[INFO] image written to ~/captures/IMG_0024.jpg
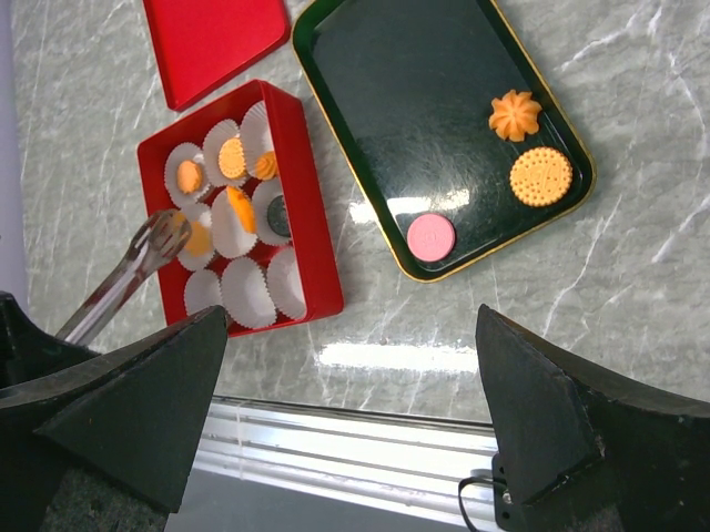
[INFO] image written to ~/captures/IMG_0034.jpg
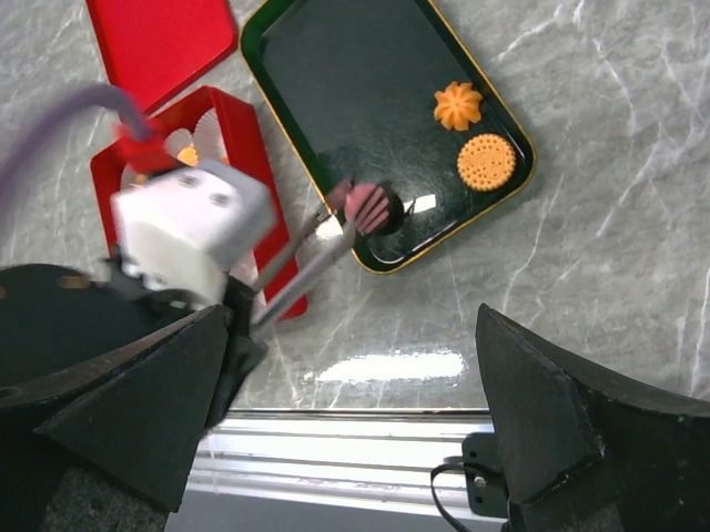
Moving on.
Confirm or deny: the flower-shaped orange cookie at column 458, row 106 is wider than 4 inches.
No
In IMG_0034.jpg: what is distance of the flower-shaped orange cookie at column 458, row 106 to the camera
14.9 inches
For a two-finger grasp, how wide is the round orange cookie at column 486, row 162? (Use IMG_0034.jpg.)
1.9 inches
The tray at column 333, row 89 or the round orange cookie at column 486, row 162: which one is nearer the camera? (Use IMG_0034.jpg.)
The round orange cookie
